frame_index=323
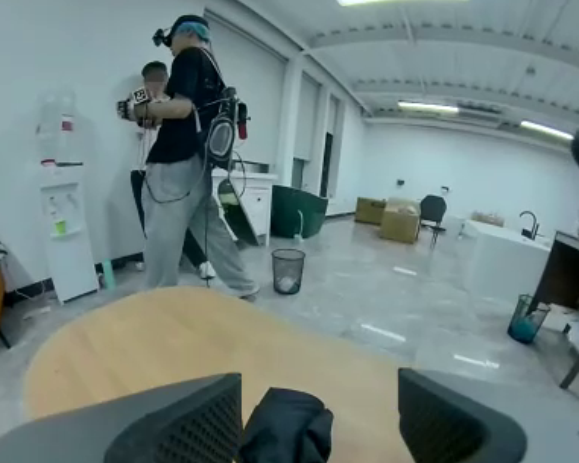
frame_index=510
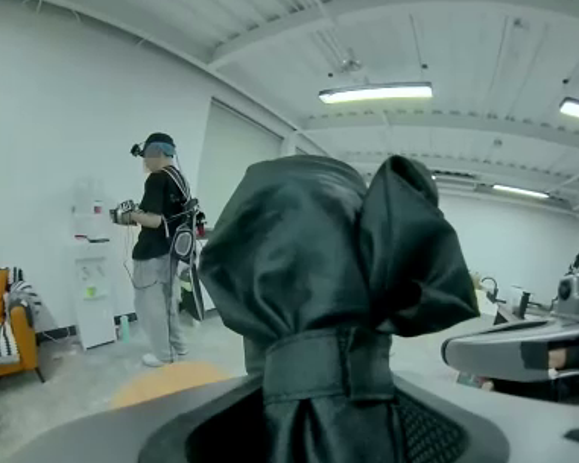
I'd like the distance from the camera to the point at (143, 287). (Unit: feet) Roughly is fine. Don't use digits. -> Four feet.
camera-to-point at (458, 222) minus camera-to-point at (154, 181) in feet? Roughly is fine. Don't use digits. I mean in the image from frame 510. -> Nine feet.
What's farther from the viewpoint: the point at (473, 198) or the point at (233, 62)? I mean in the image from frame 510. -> The point at (473, 198).
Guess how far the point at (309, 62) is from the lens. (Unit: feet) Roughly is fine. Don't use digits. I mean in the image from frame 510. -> Seven feet.
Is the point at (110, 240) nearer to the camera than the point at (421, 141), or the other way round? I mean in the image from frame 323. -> The point at (110, 240).
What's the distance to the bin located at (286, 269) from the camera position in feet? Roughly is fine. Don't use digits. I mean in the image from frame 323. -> Five feet.
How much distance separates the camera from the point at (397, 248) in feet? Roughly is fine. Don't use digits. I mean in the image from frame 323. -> Nine feet.
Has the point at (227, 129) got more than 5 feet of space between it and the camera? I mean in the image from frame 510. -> Yes.
